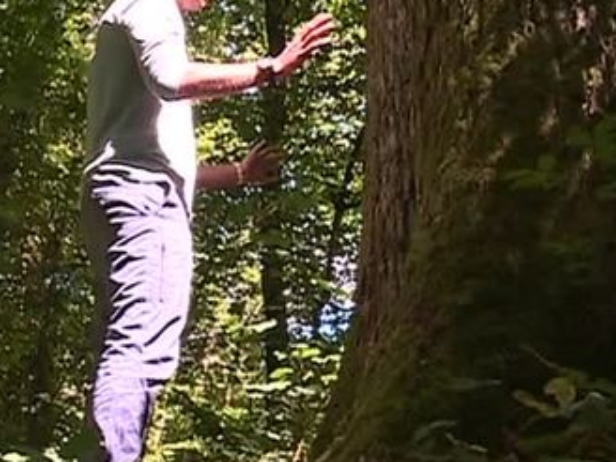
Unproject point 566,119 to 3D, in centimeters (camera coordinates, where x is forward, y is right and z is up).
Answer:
(227, 47, 20)

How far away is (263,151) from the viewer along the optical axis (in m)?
3.85

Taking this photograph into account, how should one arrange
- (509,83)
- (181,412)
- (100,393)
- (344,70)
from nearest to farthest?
(509,83) < (100,393) < (181,412) < (344,70)

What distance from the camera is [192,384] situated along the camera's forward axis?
10.1 m

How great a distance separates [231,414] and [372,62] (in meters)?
4.10

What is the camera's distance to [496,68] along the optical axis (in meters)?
2.42

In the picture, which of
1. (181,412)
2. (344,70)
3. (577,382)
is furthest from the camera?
(344,70)

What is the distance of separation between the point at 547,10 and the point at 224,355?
8791 mm

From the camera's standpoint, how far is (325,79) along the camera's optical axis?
37.4 feet

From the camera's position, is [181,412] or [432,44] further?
[181,412]

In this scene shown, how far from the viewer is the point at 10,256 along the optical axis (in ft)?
34.8

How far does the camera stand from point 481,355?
2048mm

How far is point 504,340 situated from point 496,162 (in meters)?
0.39

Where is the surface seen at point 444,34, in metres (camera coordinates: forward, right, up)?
(2.64, 0.29, 0.41)

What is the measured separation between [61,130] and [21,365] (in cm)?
202

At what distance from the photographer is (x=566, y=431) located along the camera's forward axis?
177 centimetres

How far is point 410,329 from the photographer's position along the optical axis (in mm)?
2201

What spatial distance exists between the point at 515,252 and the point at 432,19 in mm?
760

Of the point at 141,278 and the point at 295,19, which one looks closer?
the point at 141,278

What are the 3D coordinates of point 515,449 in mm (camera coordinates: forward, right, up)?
(1869, 311, -327)

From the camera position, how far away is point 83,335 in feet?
35.4

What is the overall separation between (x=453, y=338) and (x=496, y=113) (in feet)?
1.59

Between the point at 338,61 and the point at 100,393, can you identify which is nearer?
the point at 100,393
